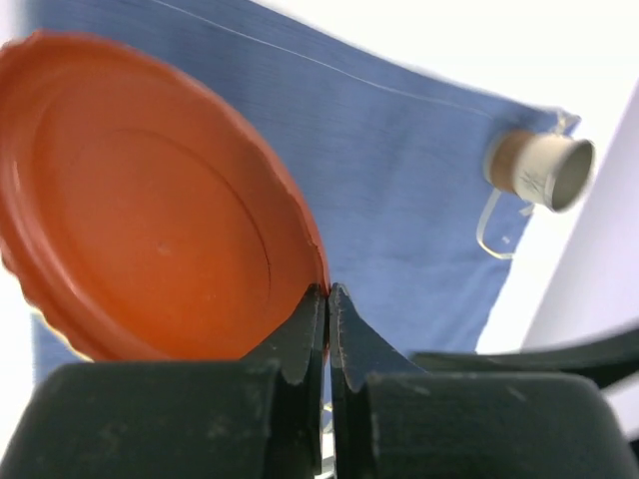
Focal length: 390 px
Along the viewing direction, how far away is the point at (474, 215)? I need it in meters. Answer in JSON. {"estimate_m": 0.458}
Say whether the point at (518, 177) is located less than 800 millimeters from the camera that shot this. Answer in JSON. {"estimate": true}
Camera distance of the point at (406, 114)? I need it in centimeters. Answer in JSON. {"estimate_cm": 35.0}
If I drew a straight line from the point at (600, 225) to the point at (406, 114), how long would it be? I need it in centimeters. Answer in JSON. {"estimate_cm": 45.2}
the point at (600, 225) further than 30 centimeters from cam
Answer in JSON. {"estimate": true}
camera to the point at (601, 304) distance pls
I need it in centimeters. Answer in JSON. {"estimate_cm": 61.0}
